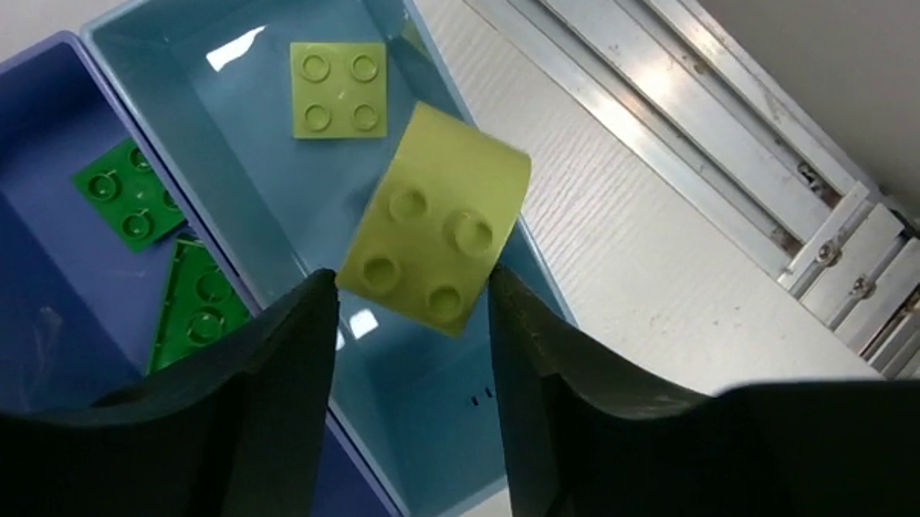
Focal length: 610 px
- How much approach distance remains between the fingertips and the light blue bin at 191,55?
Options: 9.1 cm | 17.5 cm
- 9.1 cm
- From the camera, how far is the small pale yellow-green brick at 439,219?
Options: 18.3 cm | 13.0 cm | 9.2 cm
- 13.0 cm
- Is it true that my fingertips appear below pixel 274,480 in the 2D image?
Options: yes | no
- no
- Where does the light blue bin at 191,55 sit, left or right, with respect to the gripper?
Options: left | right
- left
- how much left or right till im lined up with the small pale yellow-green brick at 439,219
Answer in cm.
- 0.6 cm to the right
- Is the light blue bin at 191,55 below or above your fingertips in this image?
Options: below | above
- above
